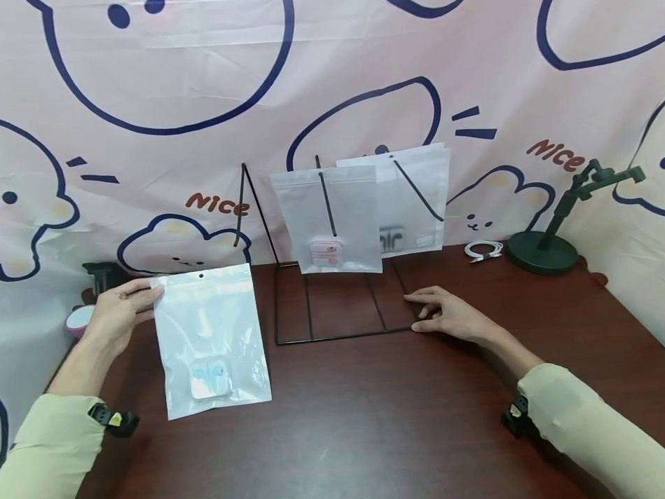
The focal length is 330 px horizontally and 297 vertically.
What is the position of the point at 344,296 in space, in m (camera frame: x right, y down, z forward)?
(0.022, 0.102, 0.655)

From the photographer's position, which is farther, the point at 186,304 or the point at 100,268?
the point at 100,268

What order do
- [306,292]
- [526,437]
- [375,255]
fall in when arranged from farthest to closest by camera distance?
[306,292] → [375,255] → [526,437]

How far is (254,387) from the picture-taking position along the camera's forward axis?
50.3 cm

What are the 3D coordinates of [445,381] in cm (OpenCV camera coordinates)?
(17.3, 22.5, 52.1)

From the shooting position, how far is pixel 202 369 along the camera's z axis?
498 millimetres

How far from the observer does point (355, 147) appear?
1.836 ft

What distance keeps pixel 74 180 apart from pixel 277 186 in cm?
32.3

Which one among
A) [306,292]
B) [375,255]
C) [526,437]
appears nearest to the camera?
[526,437]

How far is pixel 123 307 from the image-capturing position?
45.7 centimetres

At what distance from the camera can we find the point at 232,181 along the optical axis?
21.25 inches

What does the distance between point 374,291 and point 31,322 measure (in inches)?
22.99

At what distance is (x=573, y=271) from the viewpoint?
674 mm

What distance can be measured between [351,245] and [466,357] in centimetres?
27.5

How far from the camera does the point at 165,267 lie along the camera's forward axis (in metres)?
0.680

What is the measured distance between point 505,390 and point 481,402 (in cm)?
4.0

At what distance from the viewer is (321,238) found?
584 mm

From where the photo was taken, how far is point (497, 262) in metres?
0.700

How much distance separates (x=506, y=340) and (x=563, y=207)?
32.7 cm

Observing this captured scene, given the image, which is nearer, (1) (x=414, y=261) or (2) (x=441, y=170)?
(2) (x=441, y=170)

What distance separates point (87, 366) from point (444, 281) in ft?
1.963

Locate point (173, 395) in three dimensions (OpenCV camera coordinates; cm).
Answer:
(-23.9, 24.5, 49.2)

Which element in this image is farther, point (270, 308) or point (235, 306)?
point (270, 308)
